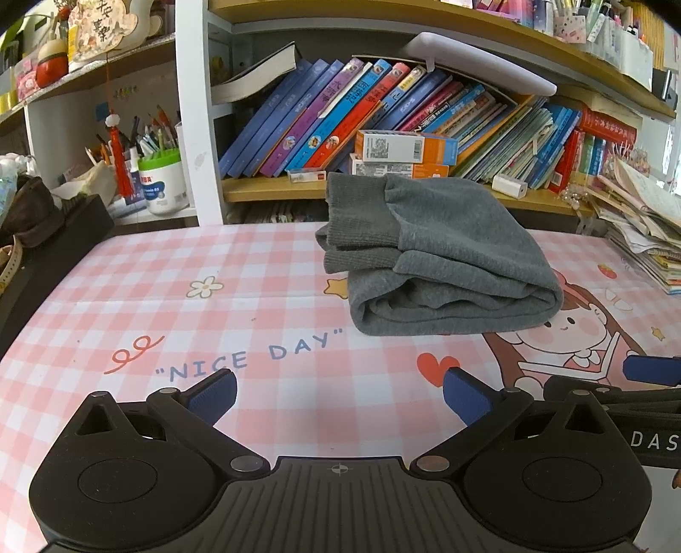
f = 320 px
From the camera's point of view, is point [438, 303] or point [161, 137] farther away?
point [161, 137]
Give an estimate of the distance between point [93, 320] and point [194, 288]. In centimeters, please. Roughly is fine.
12 centimeters
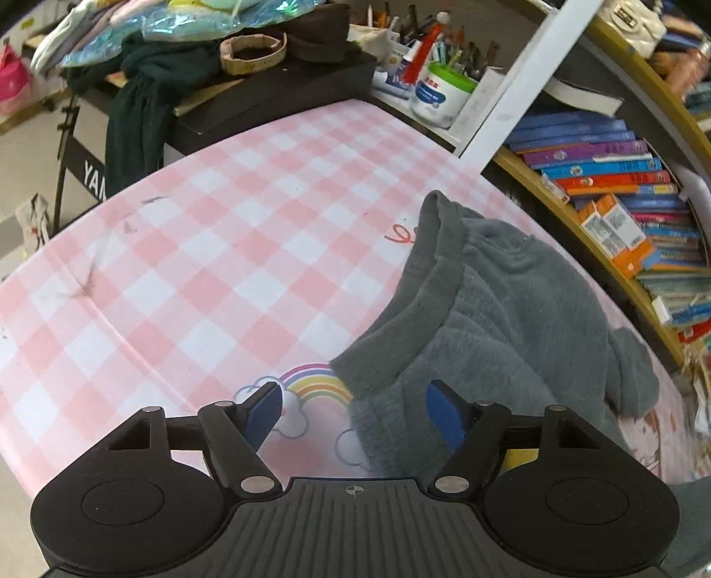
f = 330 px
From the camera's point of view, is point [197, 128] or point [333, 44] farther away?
point [333, 44]
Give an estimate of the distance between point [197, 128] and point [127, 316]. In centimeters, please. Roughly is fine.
21 centimeters
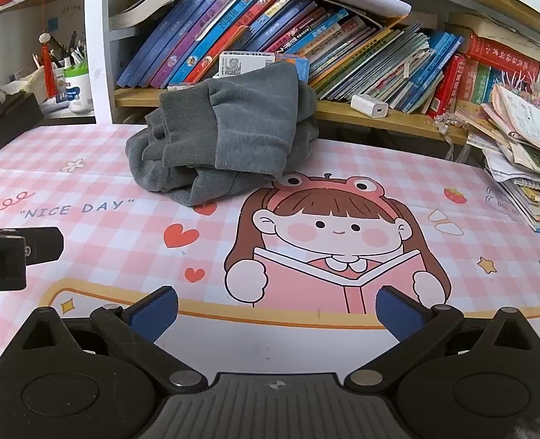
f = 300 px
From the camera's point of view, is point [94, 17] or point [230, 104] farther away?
point [94, 17]
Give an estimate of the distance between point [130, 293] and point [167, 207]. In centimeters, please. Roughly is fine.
12 centimeters
